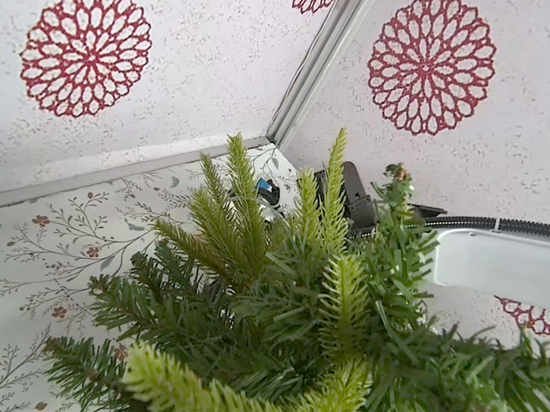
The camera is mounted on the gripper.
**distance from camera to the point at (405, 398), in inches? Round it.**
7

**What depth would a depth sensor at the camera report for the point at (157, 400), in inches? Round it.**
5

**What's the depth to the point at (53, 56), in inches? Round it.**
19

